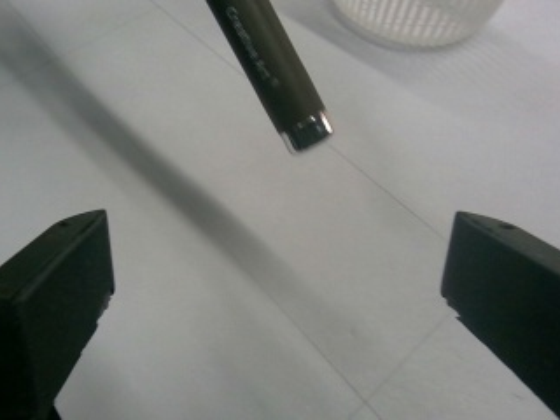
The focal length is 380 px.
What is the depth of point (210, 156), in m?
0.237
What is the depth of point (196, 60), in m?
0.281
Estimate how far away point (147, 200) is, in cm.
22.3
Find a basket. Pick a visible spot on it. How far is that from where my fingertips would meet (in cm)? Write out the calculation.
Where the fingertips would meet: at (272, 239), depth ≈ 11.2 cm
Basket: at (417, 20), depth ≈ 25.5 cm
Forward = object depth - fingertip depth = 25.5 - 11.2 = 14.3 cm
Right of the fingertips ≈ 11.0 cm
Down from the fingertips ≈ -13.8 cm
Total distance = √(forward² + right² + down²) = √(14.3² + 11.0² + (-13.8)²) = 22.7 cm
